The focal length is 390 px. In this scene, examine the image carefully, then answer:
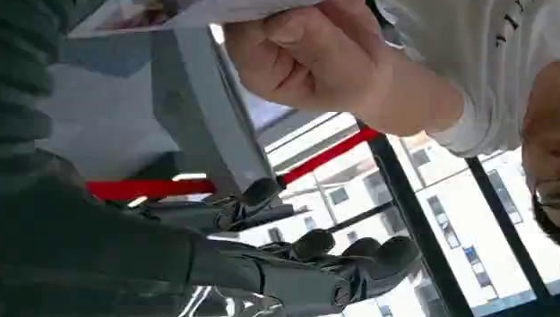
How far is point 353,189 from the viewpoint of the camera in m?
3.96

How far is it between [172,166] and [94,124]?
3.548 feet

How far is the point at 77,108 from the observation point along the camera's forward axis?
7.538ft

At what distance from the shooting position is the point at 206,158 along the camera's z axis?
4.398ft

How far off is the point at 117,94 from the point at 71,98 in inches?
9.27

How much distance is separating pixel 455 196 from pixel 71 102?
9.798ft

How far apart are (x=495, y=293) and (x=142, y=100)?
3136 mm

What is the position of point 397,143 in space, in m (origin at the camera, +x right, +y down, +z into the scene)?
(1.117, -0.141, 3.602)

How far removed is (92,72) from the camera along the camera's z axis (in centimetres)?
202.4

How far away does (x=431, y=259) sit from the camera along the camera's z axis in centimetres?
334.3

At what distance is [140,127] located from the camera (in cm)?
285.7

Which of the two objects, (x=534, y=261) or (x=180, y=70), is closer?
(x=180, y=70)

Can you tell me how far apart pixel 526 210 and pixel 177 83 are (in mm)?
2986

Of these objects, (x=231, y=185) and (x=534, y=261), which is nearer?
(x=231, y=185)

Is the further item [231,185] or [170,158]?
[170,158]

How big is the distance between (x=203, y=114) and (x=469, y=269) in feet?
9.51

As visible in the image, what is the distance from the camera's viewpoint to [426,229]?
3368 mm

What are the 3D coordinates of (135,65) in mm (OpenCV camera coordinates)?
(-756, -491, 2102)

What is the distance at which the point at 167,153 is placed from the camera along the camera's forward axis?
3.60 metres

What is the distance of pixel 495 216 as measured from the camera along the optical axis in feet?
10.31

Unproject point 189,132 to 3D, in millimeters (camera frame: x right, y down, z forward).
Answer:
(-312, -93, 1381)
